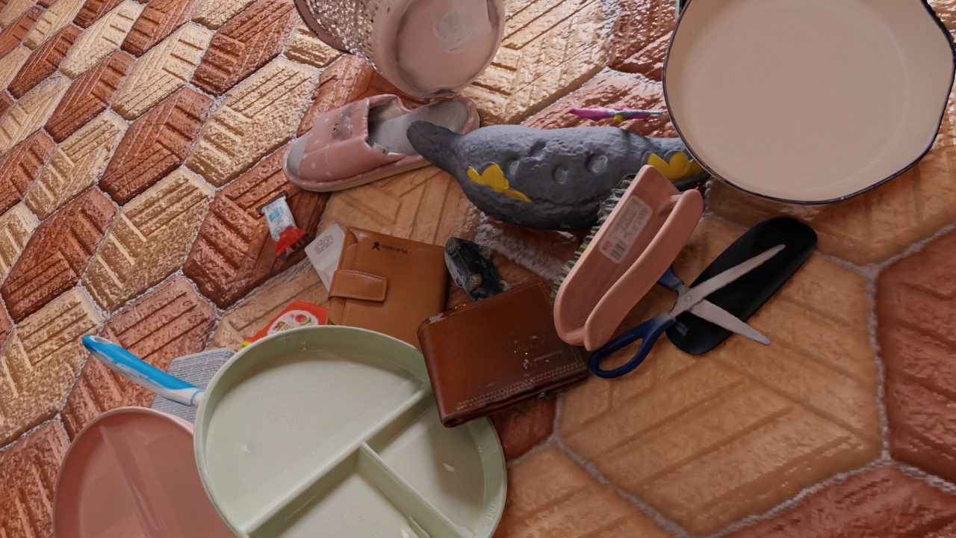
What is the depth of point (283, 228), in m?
0.811
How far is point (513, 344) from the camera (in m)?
0.544
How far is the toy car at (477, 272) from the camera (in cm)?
63.1
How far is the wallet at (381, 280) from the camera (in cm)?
63.5
